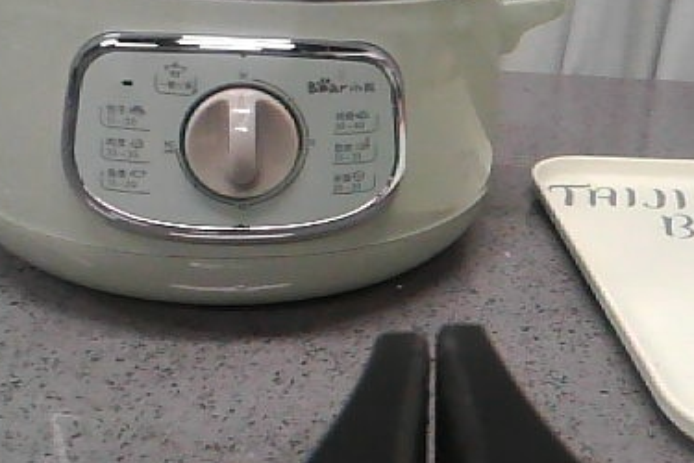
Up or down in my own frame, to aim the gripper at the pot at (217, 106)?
Move down.

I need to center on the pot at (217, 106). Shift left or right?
Left, no doubt.

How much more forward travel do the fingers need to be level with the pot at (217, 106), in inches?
Close to 7.5 in.

